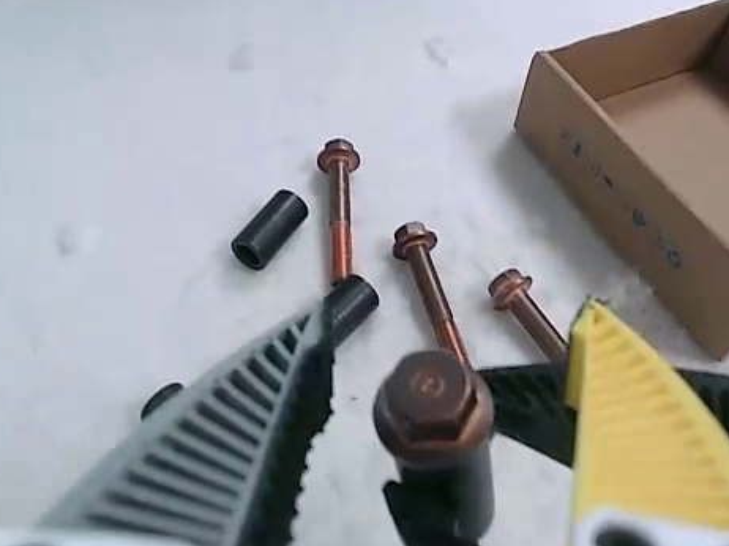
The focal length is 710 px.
Q1. Measuring x from the photo's centre, increasing to the right, is the box at (633, 220)'s horizontal error negative or positive?
(1) positive
(2) negative
A1. 1

Q2. Suppose two copies of the box at (633, 220) slid sideways at the same speed in opposite directions. Which way, left or right, is the one that exits the photo last going?
(1) right
(2) left
A2. 2

